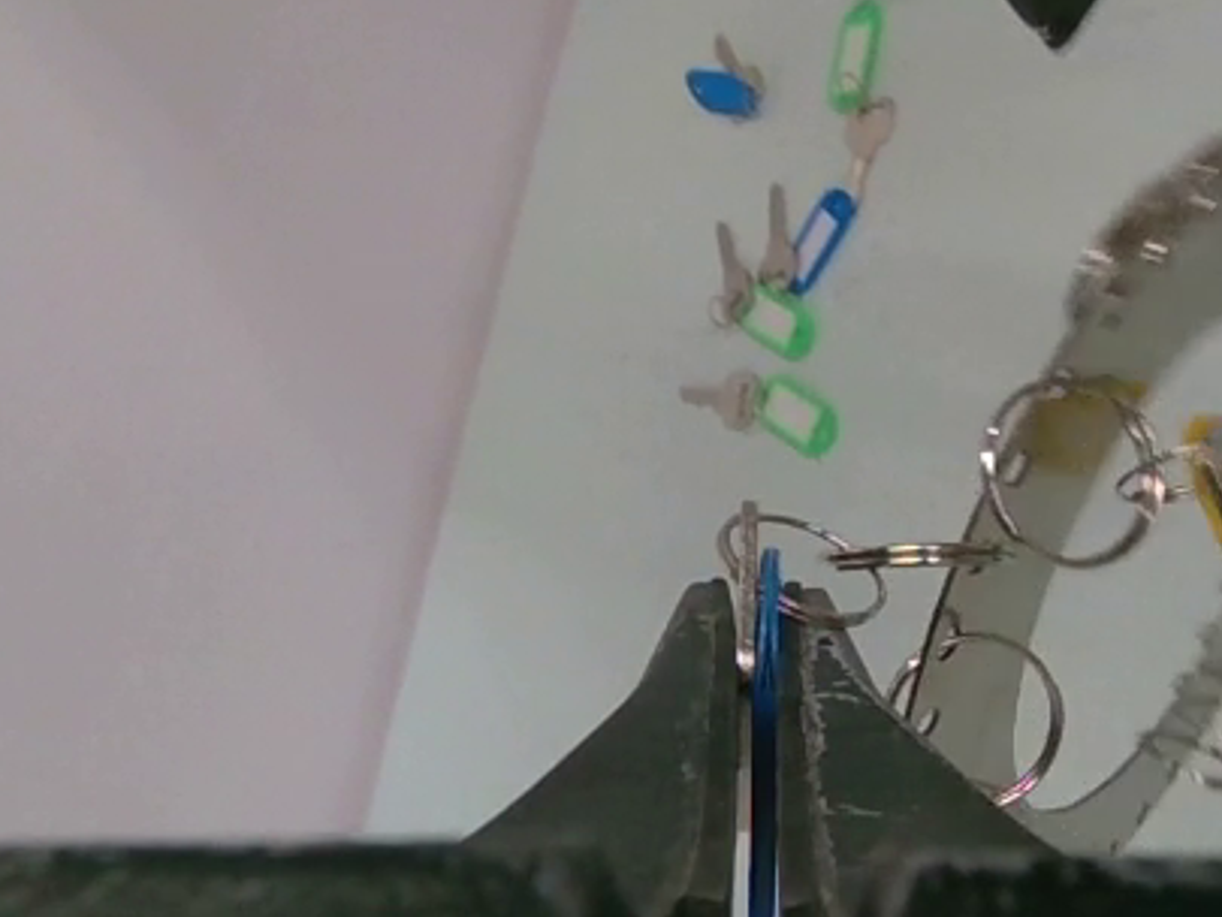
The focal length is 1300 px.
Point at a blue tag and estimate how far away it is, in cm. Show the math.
Pixel: (831, 221)
Endpoints: (791, 288), (845, 191)
Size in pixels = sqrt((845 - 791)^2 + (288 - 191)^2) = 111 px
True size: about 4.7 cm
Depth = focal length * true size / size in pixels = 1300 * 4.7 / 111 = 55.0 cm
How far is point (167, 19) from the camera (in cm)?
60.2
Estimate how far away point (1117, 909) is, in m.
0.033
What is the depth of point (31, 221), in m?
0.582
